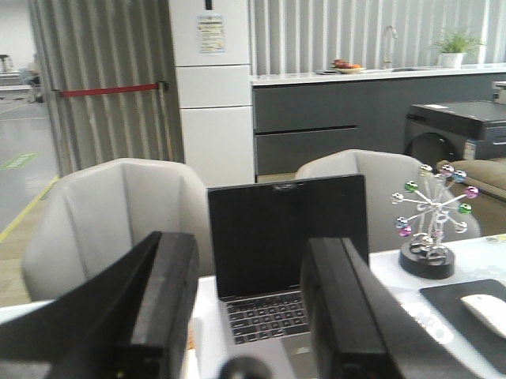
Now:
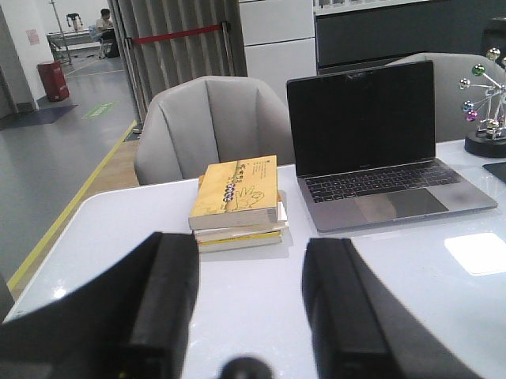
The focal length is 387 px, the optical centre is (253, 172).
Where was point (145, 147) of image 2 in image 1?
[37, 245]
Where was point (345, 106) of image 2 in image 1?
[273, 219]
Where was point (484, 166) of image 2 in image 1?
[421, 291]
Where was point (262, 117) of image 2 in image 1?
[185, 209]
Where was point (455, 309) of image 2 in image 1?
out of view
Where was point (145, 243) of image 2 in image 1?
on the gripper
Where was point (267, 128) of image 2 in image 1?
[191, 221]
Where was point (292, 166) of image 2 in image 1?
[214, 280]
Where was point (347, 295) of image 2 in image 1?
on the gripper
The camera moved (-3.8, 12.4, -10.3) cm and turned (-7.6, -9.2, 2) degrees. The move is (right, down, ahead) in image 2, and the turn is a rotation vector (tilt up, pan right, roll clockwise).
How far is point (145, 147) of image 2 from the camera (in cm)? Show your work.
Match in image 1: (37, 245)
Lens distortion: small
With the camera's turn undone = (37, 245) rotated by (7.6, 9.2, -2) degrees = (117, 195)
Disparity in y = 195 − 147 = 48 px
Pixels from centre = 195 − 172 = 23 px
Depth = (focal length × move down − pixels from centre × move ahead) ÷ disparity = (387 × 12.4 − 23 × (-10.3)) ÷ 48 = (4798.8 − (-236.9)) ÷ 48 = 5035.7 ÷ 48 = 104.9 cm
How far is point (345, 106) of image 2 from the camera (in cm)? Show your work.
Match in image 1: (273, 219)
Lens distortion: small
With the camera's turn undone = (273, 219) rotated by (7.6, 9.2, -2) degrees = (337, 166)
Disparity in y = 166 − 106 = 60 px
Pixels from centre = 166 − 172 = -6 px
Depth = (focal length × move down − pixels from centre × move ahead) ÷ disparity = (387 × 12.4 − (-6) × (-10.3)) ÷ 60 = (4798.8 − 61.8) ÷ 60 = 4737 ÷ 60 = 79.0 cm
